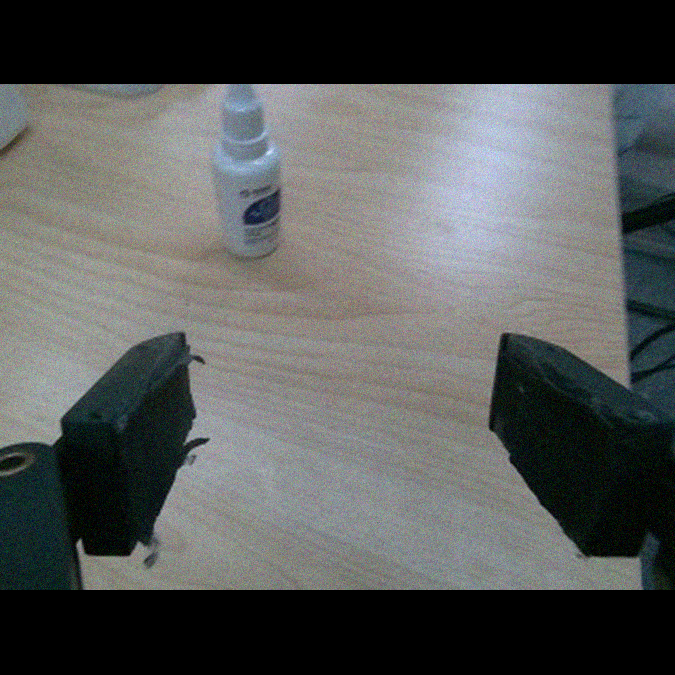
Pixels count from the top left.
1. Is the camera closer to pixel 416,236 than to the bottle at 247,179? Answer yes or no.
No.
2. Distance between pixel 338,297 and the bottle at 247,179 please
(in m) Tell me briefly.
Just about 0.067 m.
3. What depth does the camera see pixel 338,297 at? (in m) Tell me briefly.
Approximately 0.218 m.
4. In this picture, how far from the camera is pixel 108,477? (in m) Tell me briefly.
0.065 m or so.
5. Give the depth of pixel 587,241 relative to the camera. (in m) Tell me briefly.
Its depth is about 0.258 m.
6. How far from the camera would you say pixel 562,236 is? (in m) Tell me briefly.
Looks like 0.259 m.
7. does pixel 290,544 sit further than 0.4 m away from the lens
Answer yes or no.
No.
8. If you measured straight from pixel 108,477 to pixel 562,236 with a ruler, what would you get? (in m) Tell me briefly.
Around 0.260 m.
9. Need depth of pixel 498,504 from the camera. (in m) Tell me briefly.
Maybe 0.169 m.
